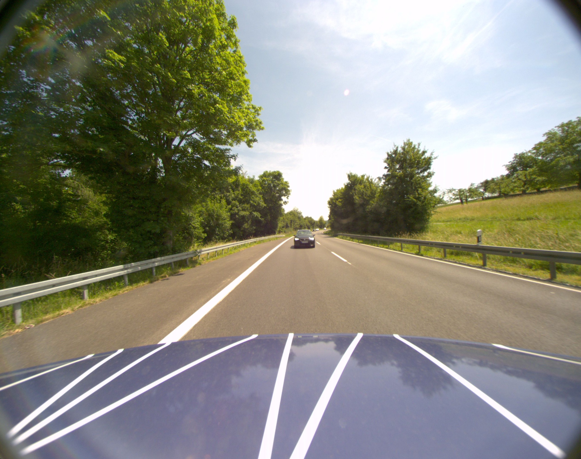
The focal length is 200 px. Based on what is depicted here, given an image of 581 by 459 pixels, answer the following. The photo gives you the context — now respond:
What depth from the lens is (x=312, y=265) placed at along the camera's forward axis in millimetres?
9456

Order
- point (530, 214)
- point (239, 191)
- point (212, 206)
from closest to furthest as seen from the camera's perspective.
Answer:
point (530, 214) → point (212, 206) → point (239, 191)

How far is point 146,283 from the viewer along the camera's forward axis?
7.69 metres

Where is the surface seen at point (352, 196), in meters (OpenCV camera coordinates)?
(11.63, -6.69, 38.95)

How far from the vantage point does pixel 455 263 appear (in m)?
9.04

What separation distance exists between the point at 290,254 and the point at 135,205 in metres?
8.96

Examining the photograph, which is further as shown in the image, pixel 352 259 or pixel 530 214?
pixel 530 214

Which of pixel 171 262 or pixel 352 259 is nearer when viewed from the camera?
pixel 171 262

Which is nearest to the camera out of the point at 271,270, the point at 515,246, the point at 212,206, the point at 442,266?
the point at 271,270

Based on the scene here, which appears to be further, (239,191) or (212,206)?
(239,191)

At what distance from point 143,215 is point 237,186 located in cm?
2733

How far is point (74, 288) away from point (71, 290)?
0.47 feet

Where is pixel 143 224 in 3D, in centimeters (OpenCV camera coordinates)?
(-732, -35, 1008)

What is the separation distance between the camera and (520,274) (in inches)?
289

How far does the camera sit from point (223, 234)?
100 ft

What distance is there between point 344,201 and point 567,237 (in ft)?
107

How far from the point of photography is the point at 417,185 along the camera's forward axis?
20.1m

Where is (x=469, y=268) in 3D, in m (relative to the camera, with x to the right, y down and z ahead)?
(7.16, 1.47, 8.20)

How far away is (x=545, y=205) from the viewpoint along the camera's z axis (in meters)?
19.1

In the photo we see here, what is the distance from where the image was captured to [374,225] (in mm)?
26011

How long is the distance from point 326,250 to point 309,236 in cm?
374

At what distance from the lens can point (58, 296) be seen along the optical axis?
15.3 feet

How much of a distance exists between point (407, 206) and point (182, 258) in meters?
20.2
